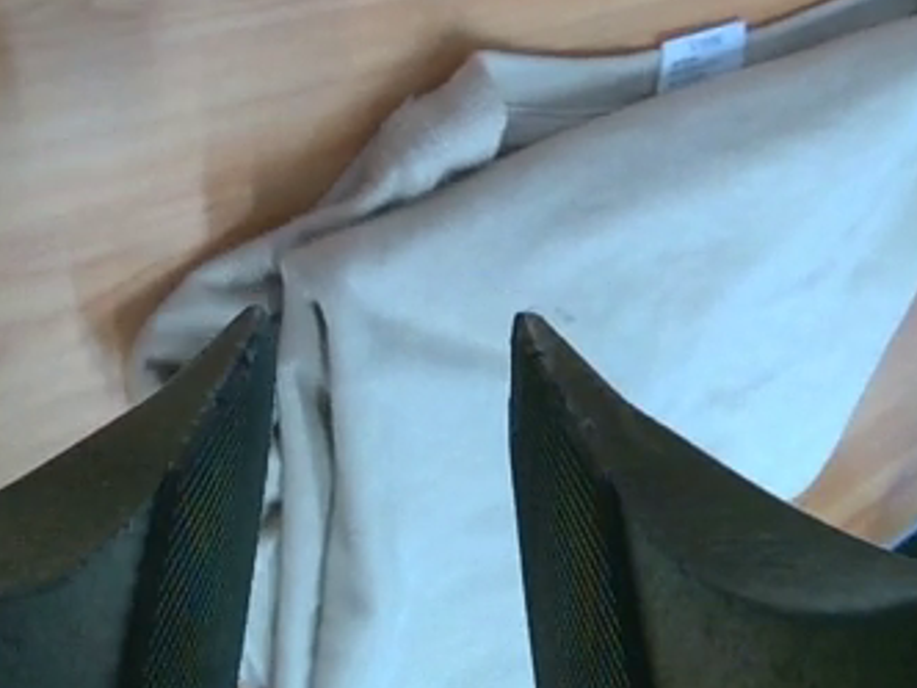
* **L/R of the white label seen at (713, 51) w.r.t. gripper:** Right.
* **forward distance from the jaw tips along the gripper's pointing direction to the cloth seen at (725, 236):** 8.1 cm.
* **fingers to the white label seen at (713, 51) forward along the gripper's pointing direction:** 11.6 cm.
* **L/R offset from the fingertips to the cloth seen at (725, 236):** Right by 8.1 cm.
